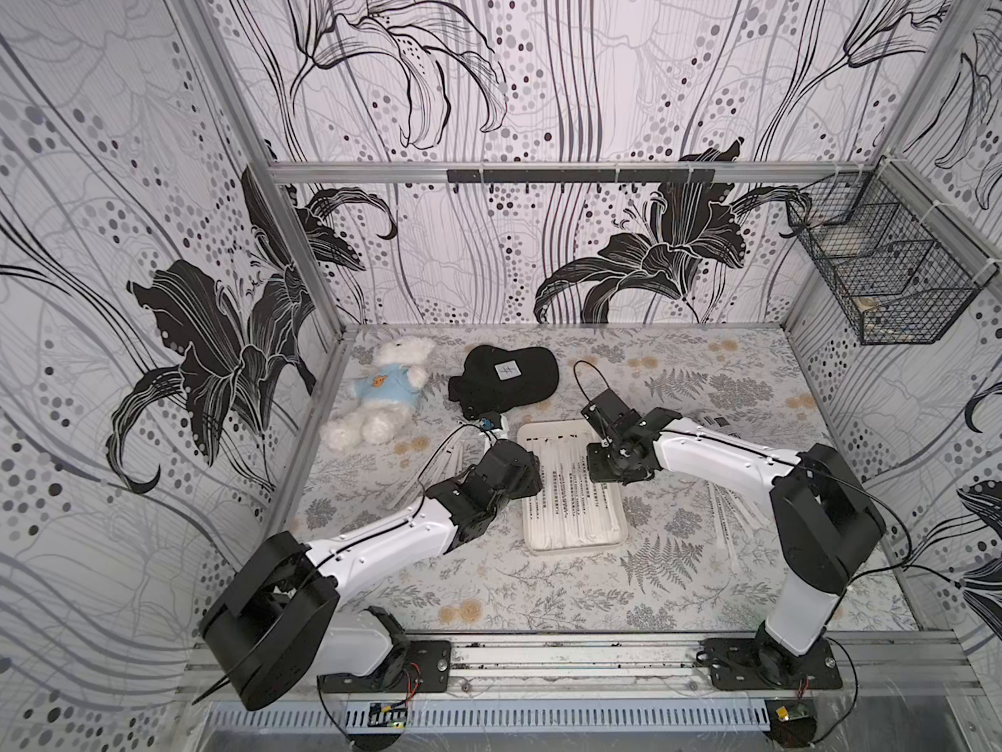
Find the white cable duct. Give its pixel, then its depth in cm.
(221, 718), 72.3 cm
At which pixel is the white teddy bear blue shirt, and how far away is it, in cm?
(387, 393), 101.8 cm
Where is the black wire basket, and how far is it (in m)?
(895, 259), 0.906 m
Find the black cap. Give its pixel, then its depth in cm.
(492, 379), 108.7 cm
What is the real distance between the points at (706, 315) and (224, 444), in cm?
112.2
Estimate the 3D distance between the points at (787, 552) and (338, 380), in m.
1.00
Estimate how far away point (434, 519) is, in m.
0.58
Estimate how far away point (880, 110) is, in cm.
87.7
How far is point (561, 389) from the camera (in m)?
1.11
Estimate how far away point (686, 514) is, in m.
0.92
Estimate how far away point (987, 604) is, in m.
0.72
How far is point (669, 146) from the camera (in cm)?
92.5
